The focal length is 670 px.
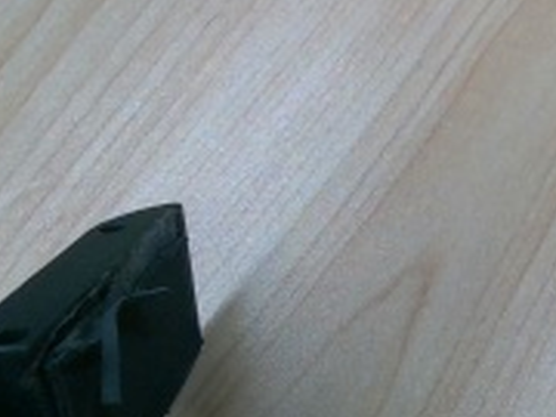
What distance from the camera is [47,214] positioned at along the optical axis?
0.391 ft

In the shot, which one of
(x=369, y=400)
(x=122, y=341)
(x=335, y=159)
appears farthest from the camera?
(x=335, y=159)

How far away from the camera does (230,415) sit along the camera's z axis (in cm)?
9.8

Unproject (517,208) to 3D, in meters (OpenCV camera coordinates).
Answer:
(0.039, 0.000, 0.105)

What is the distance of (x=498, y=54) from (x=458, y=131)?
0.062 ft

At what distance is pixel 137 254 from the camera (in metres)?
0.081

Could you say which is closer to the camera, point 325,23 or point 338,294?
point 338,294

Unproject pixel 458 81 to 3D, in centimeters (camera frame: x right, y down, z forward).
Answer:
(3.3, -2.3, 11.9)

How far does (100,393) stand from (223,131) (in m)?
0.062

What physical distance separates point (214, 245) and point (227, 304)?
0.034ft

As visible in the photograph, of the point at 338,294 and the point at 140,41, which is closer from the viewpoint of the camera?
the point at 338,294

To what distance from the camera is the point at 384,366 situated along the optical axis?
97 mm

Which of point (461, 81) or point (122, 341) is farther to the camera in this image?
point (461, 81)

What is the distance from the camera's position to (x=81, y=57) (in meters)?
0.135

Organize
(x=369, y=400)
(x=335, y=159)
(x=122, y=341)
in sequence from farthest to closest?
(x=335, y=159) > (x=369, y=400) > (x=122, y=341)

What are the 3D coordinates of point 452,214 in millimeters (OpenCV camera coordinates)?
(28, 1, 107)

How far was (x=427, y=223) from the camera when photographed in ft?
0.349

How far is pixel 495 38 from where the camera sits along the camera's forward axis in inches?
4.81

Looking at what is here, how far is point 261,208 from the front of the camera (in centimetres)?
11.3

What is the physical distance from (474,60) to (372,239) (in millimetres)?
41

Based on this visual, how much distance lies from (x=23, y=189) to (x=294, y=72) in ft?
0.164

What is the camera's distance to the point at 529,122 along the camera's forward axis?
0.112m

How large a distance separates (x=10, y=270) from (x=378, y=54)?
0.235ft
